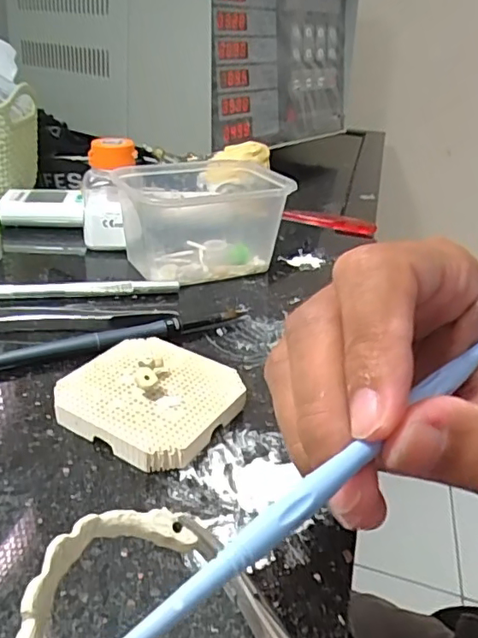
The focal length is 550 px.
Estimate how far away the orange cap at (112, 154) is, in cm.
36.5
